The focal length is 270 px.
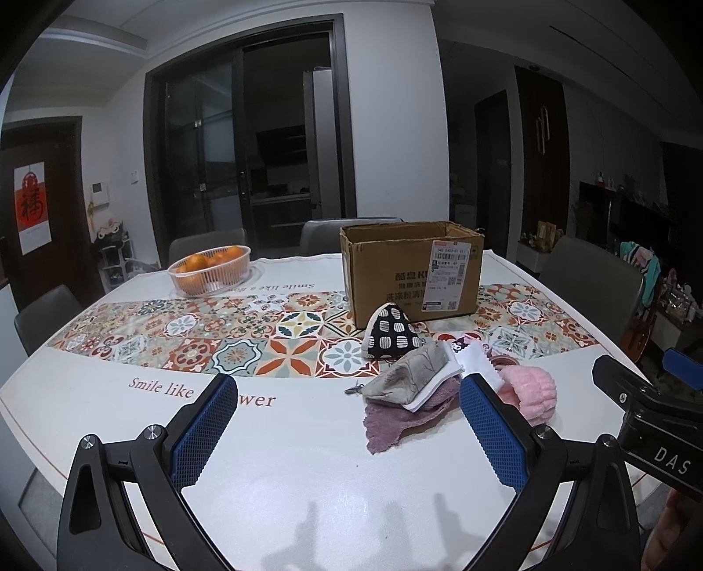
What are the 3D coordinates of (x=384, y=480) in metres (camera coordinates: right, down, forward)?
(0.034, 0.170, 0.211)

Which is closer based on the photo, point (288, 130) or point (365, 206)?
point (365, 206)

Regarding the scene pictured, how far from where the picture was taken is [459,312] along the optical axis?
465 mm

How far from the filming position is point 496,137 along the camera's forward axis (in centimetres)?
243.7

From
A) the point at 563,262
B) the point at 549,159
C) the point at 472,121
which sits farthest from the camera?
the point at 472,121

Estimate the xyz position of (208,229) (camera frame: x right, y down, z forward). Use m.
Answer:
(-1.021, -0.508, 1.751)

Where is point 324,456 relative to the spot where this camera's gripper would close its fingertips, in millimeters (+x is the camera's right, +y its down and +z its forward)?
(-23, 125, 109)

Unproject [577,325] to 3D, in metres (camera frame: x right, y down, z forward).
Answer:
(0.460, 0.053, 0.394)

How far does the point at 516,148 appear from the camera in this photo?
204.0 centimetres

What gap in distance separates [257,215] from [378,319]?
3.542 m

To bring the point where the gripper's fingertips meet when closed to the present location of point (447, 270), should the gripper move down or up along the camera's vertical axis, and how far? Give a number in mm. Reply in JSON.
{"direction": "up", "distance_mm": 82}

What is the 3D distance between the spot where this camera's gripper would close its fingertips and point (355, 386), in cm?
21.3

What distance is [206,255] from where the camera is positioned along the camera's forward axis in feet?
2.603

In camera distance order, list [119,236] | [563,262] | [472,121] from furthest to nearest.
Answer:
1. [472,121]
2. [119,236]
3. [563,262]

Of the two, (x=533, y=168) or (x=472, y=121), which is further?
(x=472, y=121)

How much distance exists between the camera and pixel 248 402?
1.022ft

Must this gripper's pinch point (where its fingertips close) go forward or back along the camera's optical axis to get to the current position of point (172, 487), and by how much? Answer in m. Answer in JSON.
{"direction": "back", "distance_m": 0.086}

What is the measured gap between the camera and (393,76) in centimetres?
119.8

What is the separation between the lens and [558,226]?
2.183m

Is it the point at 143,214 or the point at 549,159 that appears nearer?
the point at 143,214

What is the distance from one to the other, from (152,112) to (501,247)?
3722 millimetres

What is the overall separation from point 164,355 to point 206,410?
0.431m

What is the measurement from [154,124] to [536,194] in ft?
11.288

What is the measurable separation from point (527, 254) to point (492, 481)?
2.581 metres

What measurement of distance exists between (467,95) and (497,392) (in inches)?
156.43

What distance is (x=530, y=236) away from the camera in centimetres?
212.2

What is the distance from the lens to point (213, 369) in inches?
14.57
